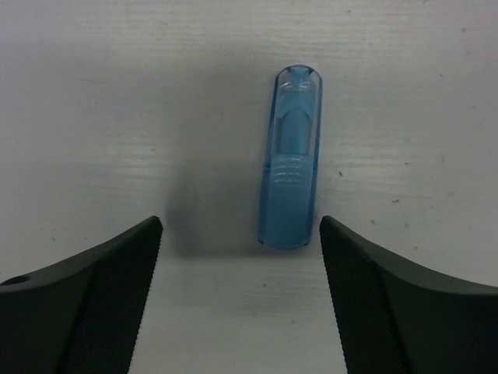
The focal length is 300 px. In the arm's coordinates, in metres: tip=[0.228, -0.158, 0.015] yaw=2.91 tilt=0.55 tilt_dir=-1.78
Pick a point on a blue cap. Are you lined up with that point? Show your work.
Blue cap: pixel (291, 159)
Where the gripper would land: (238, 229)
Error right in the image ≈ 0.024 m
Error up in the image ≈ 0.041 m
Image right, in the arm's axes = (cos(yaw), sin(yaw)) = (cos(2.91), sin(2.91)) = (-0.973, 0.230)
Image up, in the arm's axes = (-sin(yaw), cos(yaw)) = (-0.230, -0.973)
Move = error right × image right + error up × image up = 0.024 × (-0.973, 0.230) + 0.041 × (-0.230, -0.973) = (-0.033, -0.034) m
New position = tip + move = (0.228, -0.158) + (-0.033, -0.034) = (0.195, -0.192) m
Length of the move = √((-0.033)² + (-0.034)²) = 0.047 m
Lined up (within 0.02 m)? 0.047 ≥ 0.02, so no
